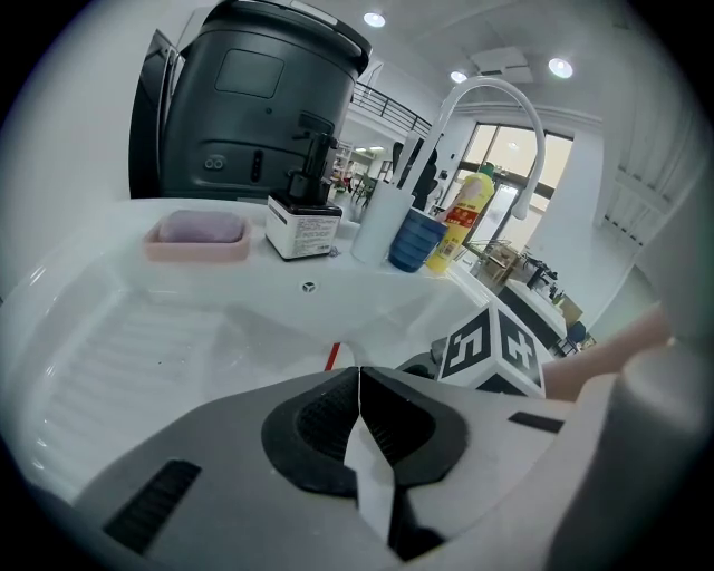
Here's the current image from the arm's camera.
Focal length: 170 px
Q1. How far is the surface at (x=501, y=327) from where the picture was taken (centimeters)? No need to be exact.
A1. Around 10cm.

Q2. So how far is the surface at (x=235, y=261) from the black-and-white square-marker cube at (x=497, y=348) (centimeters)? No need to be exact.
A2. Around 24cm.

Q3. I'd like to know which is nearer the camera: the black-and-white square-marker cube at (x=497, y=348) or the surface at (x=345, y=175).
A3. The black-and-white square-marker cube at (x=497, y=348).

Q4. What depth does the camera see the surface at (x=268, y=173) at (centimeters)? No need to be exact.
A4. Around 40cm.

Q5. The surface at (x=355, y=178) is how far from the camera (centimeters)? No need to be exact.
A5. Around 441cm.

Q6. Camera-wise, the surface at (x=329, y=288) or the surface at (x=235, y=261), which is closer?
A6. The surface at (x=235, y=261).

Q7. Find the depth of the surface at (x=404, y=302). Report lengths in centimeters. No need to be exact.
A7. Around 30cm.

